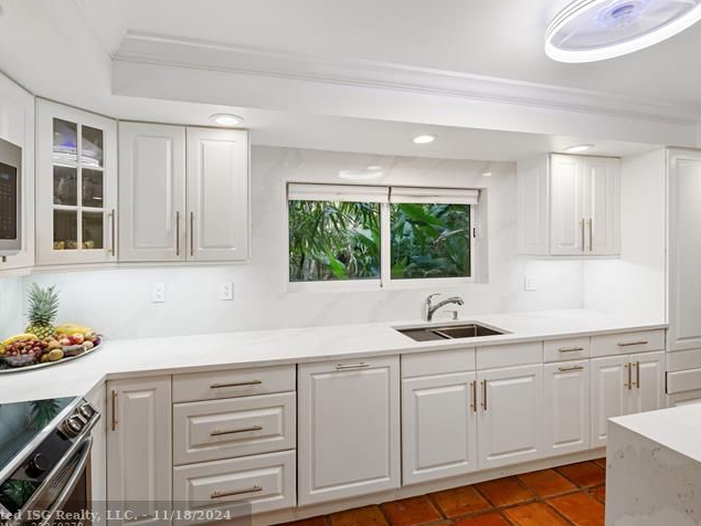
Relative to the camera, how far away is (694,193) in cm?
283

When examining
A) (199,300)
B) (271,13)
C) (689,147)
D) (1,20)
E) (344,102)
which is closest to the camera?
(1,20)

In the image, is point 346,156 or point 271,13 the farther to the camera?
point 346,156

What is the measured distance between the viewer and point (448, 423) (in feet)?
7.37

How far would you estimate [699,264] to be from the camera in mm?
2865

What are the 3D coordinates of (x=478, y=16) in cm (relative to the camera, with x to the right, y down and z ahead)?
(50, -98, 151)

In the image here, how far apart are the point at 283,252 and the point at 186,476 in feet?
4.49

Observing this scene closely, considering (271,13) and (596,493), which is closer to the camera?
(271,13)

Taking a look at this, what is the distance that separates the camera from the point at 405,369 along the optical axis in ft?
7.05

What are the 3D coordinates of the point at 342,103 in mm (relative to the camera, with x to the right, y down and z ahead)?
(-46, -816, 1900)

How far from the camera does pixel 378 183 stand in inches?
109

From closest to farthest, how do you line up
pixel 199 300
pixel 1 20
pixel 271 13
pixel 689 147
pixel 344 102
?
pixel 1 20
pixel 271 13
pixel 344 102
pixel 199 300
pixel 689 147

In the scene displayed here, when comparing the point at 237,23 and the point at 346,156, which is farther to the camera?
the point at 346,156

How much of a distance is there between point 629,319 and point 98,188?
3544 mm

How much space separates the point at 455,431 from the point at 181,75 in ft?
7.76

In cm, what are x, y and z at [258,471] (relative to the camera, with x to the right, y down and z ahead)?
(-46, 103, 188)

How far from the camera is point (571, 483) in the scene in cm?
245

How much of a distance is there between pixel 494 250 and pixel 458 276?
34 cm

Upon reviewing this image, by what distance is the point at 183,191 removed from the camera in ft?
6.49

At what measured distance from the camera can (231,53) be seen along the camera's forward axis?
1.65 meters

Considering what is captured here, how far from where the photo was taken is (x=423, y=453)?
2.19 meters

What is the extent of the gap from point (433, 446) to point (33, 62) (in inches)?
102

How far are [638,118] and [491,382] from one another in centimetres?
197
